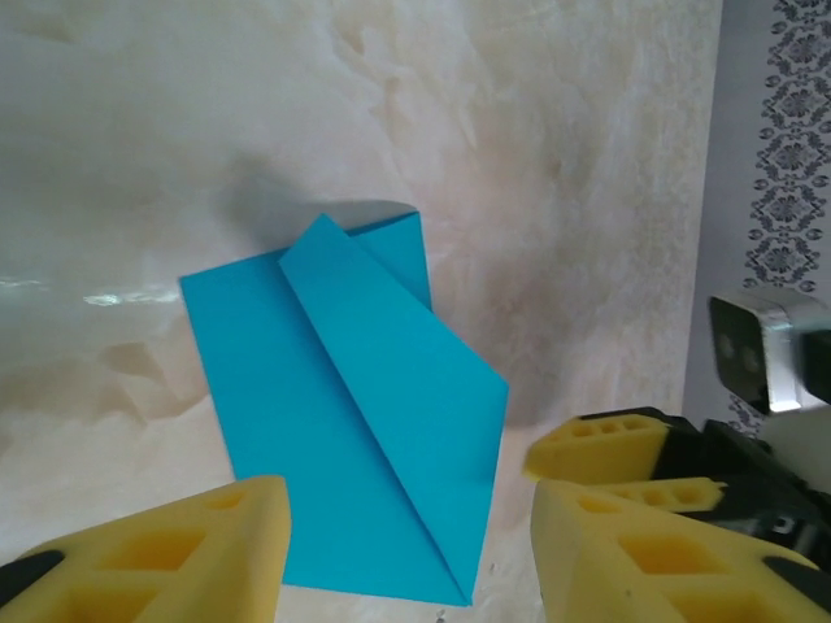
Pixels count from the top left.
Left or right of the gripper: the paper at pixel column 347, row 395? left
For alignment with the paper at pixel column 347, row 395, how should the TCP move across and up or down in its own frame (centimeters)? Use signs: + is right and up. (-2, -3)
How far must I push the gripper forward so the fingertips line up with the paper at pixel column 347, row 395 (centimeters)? 7
